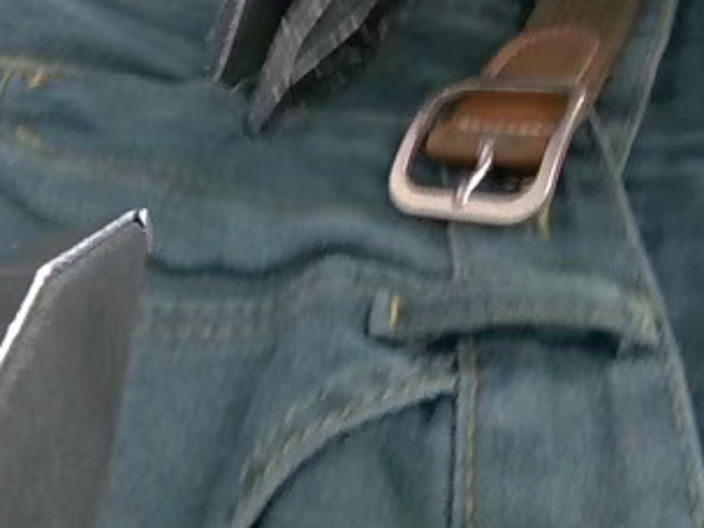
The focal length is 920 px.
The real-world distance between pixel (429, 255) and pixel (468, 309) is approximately 2.1 cm.
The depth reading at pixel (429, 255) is 21.0 cm.
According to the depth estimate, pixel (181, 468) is 17.5 cm from the camera.
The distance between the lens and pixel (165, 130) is 23.5 cm.
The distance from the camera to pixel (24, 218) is 21.4 cm.
